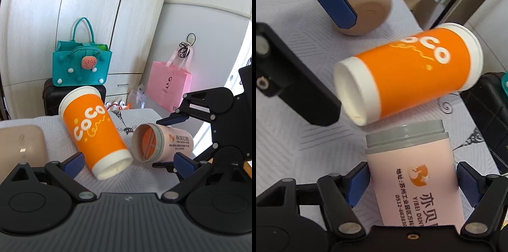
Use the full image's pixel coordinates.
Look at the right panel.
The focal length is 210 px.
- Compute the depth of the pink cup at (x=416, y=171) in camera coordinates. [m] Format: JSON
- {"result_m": 0.117}
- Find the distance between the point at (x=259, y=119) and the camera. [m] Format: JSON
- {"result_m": 0.173}
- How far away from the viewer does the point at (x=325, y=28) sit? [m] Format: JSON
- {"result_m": 0.245}
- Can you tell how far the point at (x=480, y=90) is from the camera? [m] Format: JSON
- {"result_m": 0.677}
